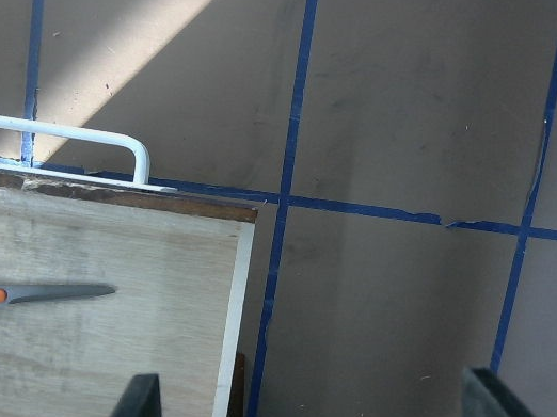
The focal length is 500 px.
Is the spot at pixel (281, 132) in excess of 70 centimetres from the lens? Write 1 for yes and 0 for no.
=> 0
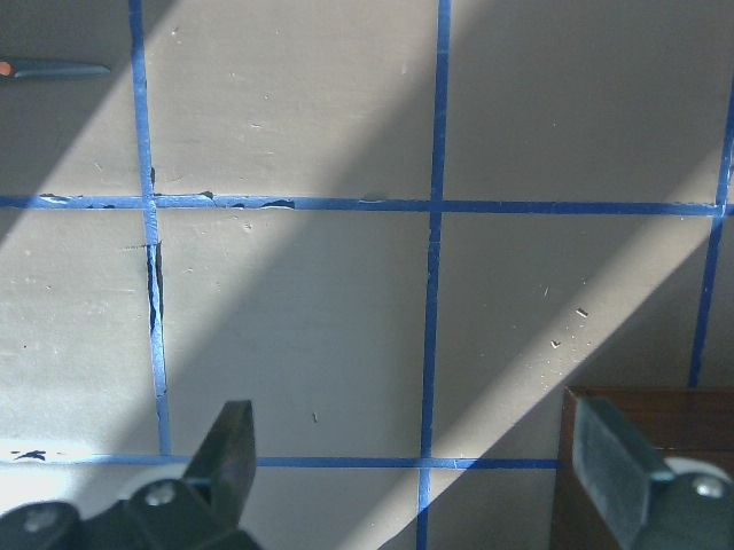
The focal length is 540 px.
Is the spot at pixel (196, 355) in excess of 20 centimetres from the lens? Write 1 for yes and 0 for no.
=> 1
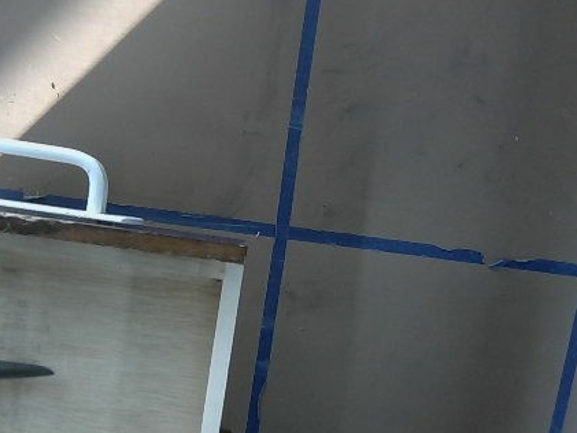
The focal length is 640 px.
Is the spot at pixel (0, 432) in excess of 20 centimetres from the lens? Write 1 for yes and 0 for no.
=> 1
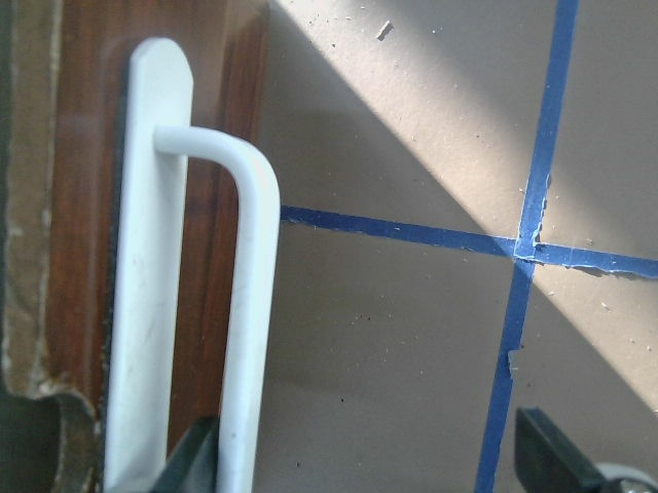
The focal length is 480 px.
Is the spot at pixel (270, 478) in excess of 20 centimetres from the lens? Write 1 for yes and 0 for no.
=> 1
